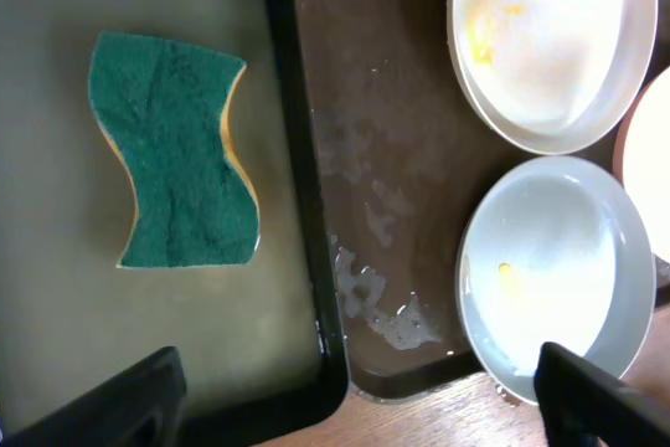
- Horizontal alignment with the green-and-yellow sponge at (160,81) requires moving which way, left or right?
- Going by the photo, left.
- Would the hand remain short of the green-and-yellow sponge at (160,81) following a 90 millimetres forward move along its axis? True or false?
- True.
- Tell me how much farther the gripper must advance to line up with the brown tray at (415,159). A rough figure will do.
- 0.20 metres from the fingertips.
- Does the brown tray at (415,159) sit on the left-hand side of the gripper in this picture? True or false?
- False.
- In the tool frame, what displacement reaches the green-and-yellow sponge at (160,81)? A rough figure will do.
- Move 0.10 metres left, 0.05 metres up and 0.14 metres forward.
